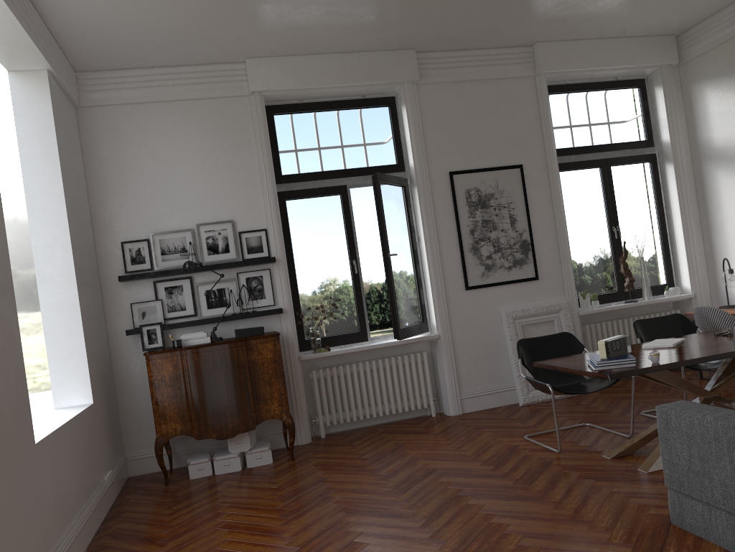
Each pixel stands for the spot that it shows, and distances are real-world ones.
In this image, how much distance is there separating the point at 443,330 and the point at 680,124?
392cm

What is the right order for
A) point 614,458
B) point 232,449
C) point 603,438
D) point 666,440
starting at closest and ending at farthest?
1. point 666,440
2. point 614,458
3. point 603,438
4. point 232,449

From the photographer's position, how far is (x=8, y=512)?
310 cm

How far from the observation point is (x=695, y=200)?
7.74 m

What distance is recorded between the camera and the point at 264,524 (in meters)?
4.35

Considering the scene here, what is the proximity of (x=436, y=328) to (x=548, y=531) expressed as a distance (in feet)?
11.6

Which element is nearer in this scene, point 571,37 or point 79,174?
point 79,174

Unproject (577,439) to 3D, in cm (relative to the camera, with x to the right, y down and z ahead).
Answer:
(177, 126, 535)

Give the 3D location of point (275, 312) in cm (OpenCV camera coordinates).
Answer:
(-92, 23, 642)

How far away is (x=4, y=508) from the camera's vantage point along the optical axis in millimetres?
3060

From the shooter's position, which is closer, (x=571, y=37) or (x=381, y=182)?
(x=381, y=182)

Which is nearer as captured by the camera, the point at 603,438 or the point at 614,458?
the point at 614,458

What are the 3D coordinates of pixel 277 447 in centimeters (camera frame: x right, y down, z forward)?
(-93, 162, 654)

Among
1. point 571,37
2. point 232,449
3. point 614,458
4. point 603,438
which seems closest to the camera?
point 614,458

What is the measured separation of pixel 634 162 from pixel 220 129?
499 centimetres

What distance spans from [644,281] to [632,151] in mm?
1630

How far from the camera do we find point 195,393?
5.72 m

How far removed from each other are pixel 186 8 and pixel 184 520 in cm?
406

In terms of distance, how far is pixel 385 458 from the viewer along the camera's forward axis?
18.4 feet

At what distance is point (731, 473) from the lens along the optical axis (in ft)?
9.80

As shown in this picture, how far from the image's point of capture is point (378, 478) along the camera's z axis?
5.04 meters

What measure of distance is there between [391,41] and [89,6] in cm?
292

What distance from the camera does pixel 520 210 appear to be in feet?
23.7
